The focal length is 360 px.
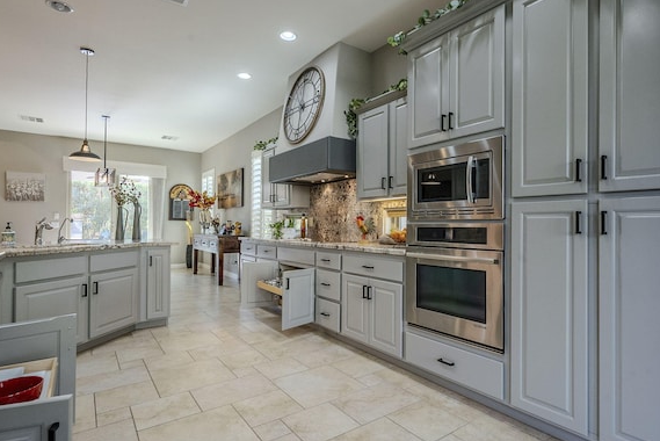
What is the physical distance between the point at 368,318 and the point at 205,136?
608 cm

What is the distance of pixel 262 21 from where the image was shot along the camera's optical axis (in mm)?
3328

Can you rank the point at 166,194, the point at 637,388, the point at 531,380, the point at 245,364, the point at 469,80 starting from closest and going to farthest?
the point at 637,388
the point at 531,380
the point at 469,80
the point at 245,364
the point at 166,194

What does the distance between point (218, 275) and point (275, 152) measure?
2.70m

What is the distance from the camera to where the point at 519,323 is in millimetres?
1874

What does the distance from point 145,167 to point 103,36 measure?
521 centimetres

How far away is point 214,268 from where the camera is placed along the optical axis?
775cm

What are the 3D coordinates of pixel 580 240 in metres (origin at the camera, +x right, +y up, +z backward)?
(1.19, -0.10, -1.65)

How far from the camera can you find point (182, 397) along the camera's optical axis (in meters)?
2.27

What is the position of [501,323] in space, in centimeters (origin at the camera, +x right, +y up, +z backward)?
(95, -57, -195)

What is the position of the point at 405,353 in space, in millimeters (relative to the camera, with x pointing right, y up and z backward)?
(543, -952, -2538)

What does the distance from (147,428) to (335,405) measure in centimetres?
102

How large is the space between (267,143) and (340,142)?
206 centimetres

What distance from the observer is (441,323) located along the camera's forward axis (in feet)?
7.50

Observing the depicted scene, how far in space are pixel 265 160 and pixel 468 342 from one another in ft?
13.0

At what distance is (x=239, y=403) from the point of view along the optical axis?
2187 mm

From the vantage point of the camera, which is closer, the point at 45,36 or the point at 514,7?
the point at 514,7

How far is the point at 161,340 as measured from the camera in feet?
11.1

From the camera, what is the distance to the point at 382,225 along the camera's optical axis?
3595mm

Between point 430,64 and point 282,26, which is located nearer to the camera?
point 430,64

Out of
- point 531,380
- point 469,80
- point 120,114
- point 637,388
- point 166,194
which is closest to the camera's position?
point 637,388

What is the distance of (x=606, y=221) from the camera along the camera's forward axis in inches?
61.5

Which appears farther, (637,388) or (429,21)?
(429,21)
